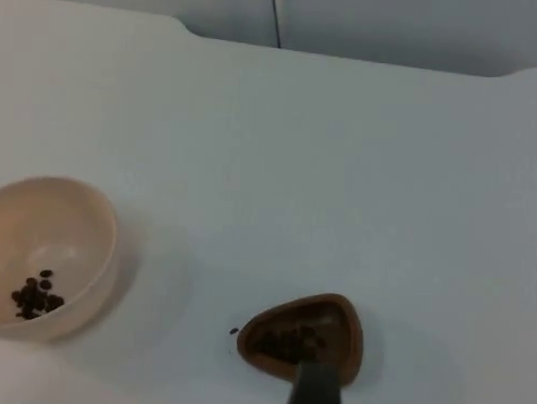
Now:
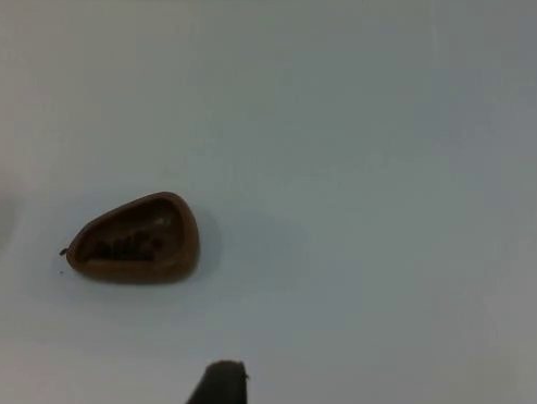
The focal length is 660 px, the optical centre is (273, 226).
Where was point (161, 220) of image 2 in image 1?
[328, 319]
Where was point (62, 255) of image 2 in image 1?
[232, 334]
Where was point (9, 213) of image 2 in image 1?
[189, 278]
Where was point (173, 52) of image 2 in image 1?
[361, 125]
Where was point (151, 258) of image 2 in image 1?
[314, 360]
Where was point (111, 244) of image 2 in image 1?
[278, 336]
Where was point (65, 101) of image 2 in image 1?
[252, 165]
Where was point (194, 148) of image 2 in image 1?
[368, 240]
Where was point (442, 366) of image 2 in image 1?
out of view
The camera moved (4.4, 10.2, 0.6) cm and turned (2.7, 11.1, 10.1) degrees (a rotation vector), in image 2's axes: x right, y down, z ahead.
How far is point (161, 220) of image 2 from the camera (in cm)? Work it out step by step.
In image 1: (328, 319)
Lens distortion: small
Corrected for the turn = (328, 319) rotated by (-2.7, -11.1, -10.1) degrees = (219, 351)
Shift in y = 351 - 220 = 131 px
Pixels from centre = 351 - 226 = 125 px
Depth = (focal length * move down - pixels from centre * move ahead) / shift = (660 * 10.2 - 125 * 0.6) / 131 = (6732 - 75) / 131 = 6657 / 131 = 50.8 cm
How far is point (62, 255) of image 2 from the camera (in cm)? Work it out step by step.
In image 1: (232, 334)
Lens distortion: small
Corrected for the turn = (232, 334) rotated by (-2.7, -11.1, -10.1) degrees = (124, 387)
Shift in y = 387 - 255 = 132 px
Pixels from centre = 387 - 226 = 161 px
Depth = (focal length * move down - pixels from centre * move ahead) / shift = (660 * 10.2 - 161 * 0.6) / 132 = (6732 - 96.6) / 132 = 6635.4 / 132 = 50.3 cm
